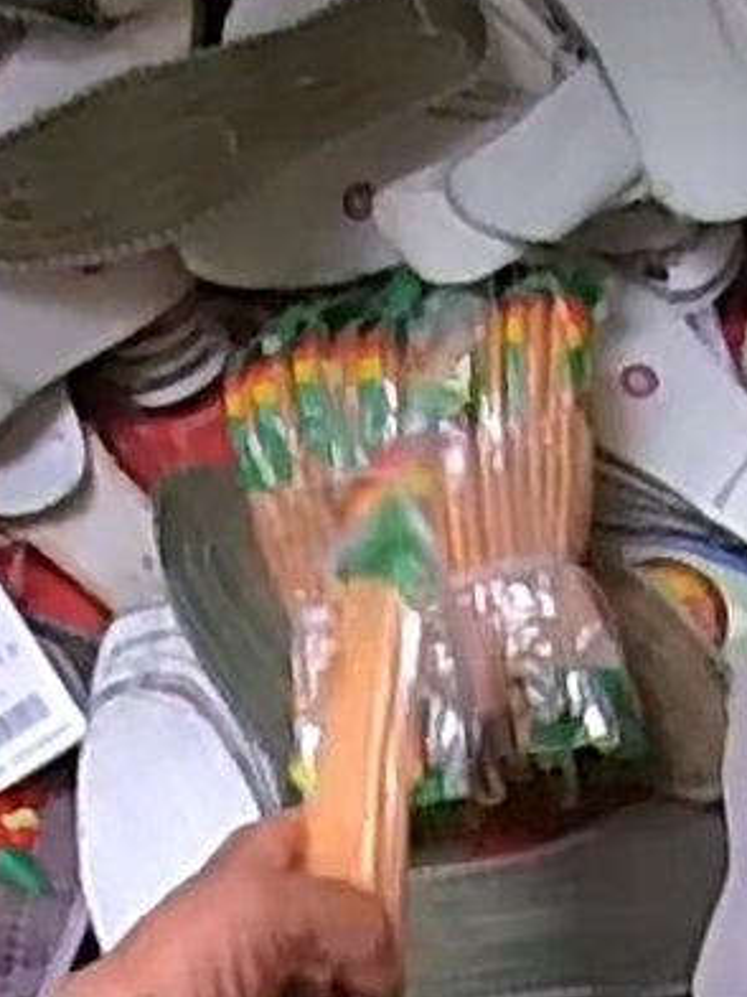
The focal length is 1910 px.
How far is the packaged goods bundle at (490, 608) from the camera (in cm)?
70.3
